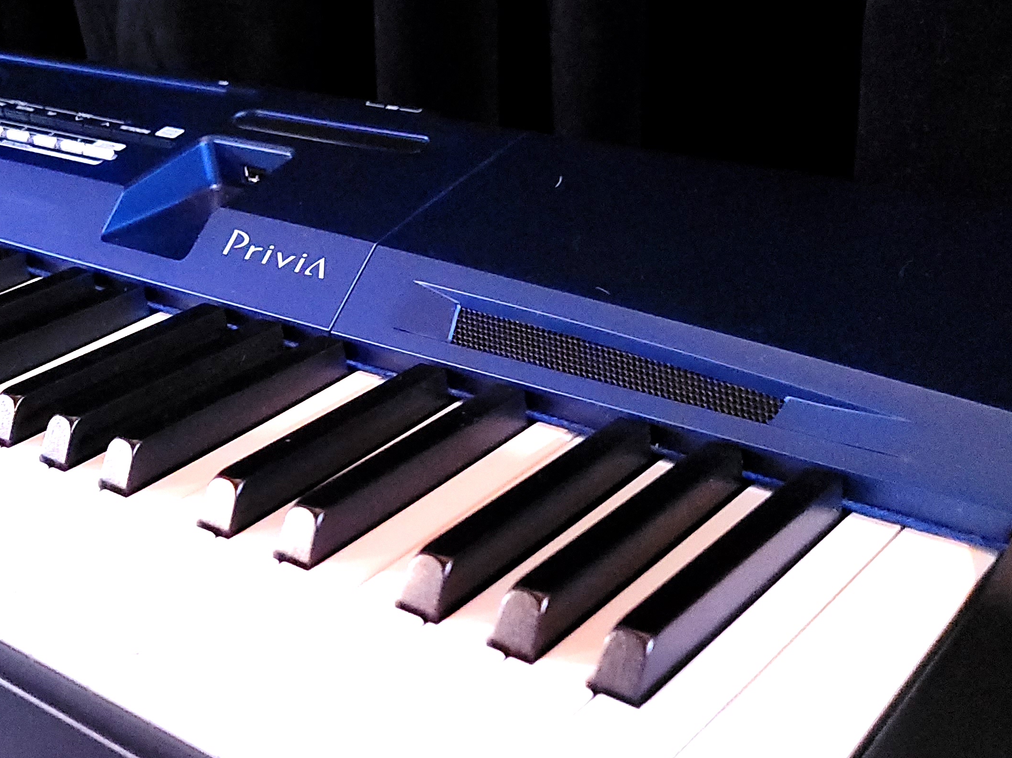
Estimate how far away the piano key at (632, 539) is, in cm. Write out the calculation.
Edge pixels: (494, 647), (737, 450)
Physical size ≈ 7.7 cm
Apparent size = sqrt((737 - 494)^2 + (647 - 450)^2) = 313 px
Focal length ≈ 1440 px
Depth = focal length * physical size / apparent size = 1440 * 7.7 / 313 = 35.4 cm
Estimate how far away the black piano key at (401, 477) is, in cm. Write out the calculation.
Edge pixels: (274, 554), (524, 395)
Physical size ≈ 8.2 cm
Apparent size = sqrt((524 - 274)^2 + (554 - 395)^2) = 296 px
Depth = focal length * physical size / apparent size = 1440 * 8.2 / 296 = 39.9 cm
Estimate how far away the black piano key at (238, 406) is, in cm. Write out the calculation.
Edge pixels: (100, 478), (345, 354)
Physical size ≈ 8.4 cm
Apparent size = sqrt((345 - 100)^2 + (478 - 354)^2) = 275 px
Depth = focal length * physical size / apparent size = 1440 * 8.4 / 275 = 44.0 cm
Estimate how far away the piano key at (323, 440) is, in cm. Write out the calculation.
Edge pixels: (199, 520), (444, 373)
Physical size ≈ 8.3 cm
Apparent size = sqrt((444 - 199)^2 + (520 - 373)^2) = 286 px
Depth = focal length * physical size / apparent size = 1440 * 8.3 / 286 = 41.8 cm
